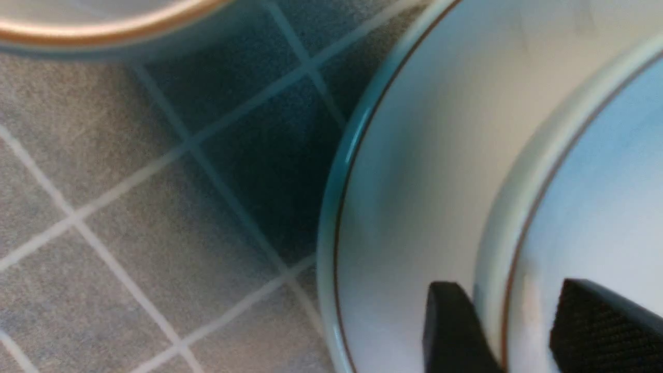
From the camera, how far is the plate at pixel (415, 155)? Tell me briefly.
13.8 cm or so.
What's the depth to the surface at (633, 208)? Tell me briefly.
14.9 cm from the camera.
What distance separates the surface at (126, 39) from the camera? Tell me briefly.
Looks like 12.6 cm.
